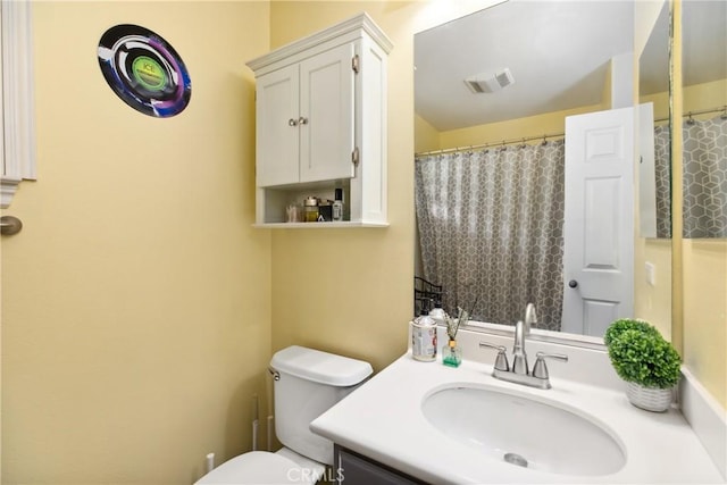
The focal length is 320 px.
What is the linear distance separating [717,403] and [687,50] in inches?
30.9

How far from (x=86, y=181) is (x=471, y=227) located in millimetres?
1280

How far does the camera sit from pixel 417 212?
3.95ft

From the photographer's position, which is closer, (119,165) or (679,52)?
(679,52)

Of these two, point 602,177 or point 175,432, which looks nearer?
point 602,177

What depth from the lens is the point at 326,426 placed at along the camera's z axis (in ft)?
2.36

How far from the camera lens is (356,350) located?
1354 mm

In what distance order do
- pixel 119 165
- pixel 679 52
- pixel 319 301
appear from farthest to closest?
pixel 319 301, pixel 119 165, pixel 679 52

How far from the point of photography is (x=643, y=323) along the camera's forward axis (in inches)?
33.6

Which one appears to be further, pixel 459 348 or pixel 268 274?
pixel 268 274

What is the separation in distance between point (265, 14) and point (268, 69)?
0.50 m

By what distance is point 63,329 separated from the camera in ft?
3.16

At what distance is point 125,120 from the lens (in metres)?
1.08

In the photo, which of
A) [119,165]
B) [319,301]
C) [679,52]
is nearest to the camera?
[679,52]

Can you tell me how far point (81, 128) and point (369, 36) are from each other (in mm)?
995

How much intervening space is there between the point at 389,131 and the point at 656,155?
822mm

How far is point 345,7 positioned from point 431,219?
3.26 feet

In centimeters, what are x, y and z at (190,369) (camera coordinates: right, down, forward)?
(-71, 52, 129)

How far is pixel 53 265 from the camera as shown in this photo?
94 centimetres

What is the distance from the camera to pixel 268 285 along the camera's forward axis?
1.62 m

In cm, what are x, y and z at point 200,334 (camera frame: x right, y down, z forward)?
(-69, 39, 133)

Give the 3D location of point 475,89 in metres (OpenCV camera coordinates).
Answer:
(0.39, -0.54, 1.11)

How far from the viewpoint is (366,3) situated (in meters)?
1.29
